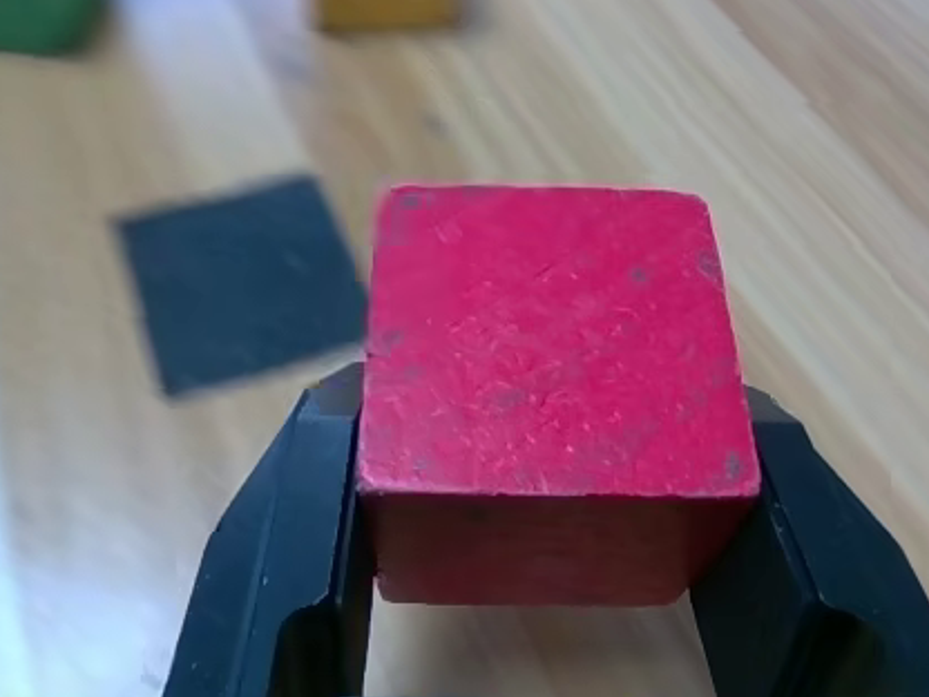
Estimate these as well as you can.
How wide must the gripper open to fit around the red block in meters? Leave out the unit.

0.042

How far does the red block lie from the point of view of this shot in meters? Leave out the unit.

0.093

